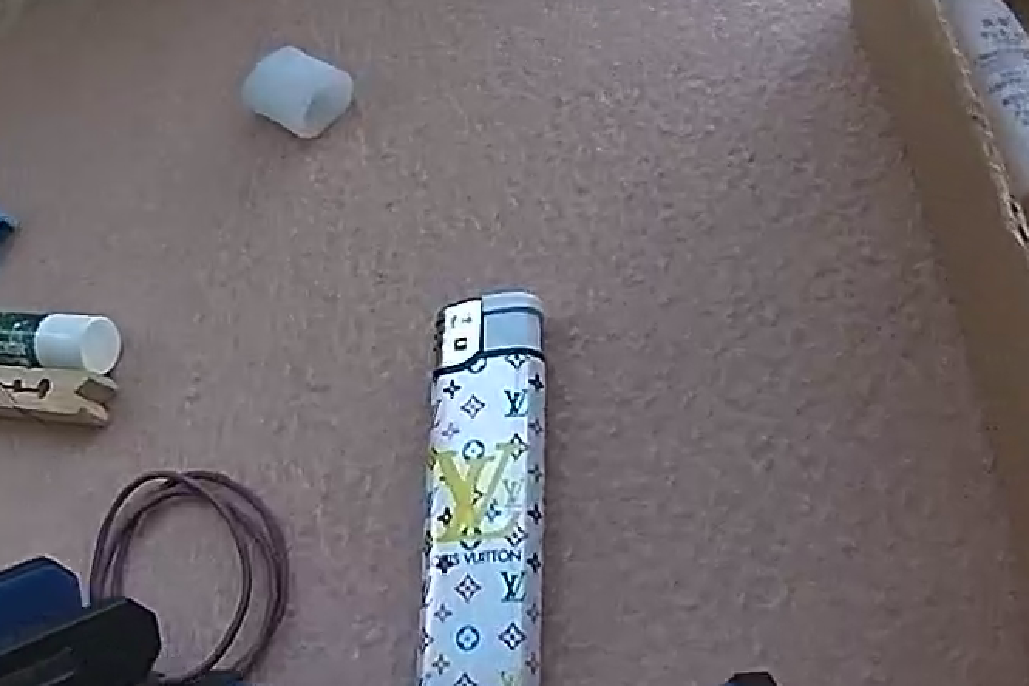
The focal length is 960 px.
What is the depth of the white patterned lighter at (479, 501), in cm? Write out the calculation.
Physical span ≈ 2.2 cm
Edges: (426, 500), (544, 504)
Apparent span = √((544 − 426)² + (504 − 500)²) = 118 px
Depth = focal length × physical span / apparent span = 960 × 2.2 / 118 = 17.9 cm
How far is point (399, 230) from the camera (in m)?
0.219
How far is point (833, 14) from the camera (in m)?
0.201
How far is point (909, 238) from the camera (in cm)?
17.6
